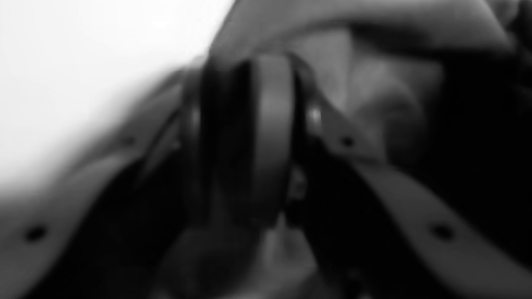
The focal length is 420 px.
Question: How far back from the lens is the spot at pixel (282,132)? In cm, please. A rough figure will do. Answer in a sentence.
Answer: In camera coordinates, the spot at pixel (282,132) has a depth of 9 centimetres.

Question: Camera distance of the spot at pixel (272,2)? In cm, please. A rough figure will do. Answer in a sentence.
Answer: From where the picture was taken, the spot at pixel (272,2) is about 11 centimetres away.

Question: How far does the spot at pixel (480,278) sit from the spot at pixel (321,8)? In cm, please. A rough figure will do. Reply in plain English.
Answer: Straight-line distance, the spot at pixel (321,8) to the spot at pixel (480,278): 8 centimetres.

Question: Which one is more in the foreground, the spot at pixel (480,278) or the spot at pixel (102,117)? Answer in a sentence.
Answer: Between the spot at pixel (480,278) and the spot at pixel (102,117), the one that comes first in depth is the spot at pixel (480,278).

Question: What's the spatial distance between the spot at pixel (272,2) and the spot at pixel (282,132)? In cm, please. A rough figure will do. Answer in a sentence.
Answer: Taking depth into account, the spot at pixel (272,2) and the spot at pixel (282,132) are 4 centimetres apart.

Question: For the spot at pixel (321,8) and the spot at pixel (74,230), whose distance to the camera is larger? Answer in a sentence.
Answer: Of the two, the spot at pixel (321,8) and the spot at pixel (74,230), the farther is the spot at pixel (321,8).

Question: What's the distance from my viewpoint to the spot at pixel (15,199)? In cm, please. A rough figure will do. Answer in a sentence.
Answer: The range from the camera to the spot at pixel (15,199) is 10 centimetres.

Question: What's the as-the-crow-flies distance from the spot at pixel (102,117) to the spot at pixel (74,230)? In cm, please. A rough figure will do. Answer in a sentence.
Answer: The straight-line distance between the spot at pixel (102,117) and the spot at pixel (74,230) is 5 centimetres.

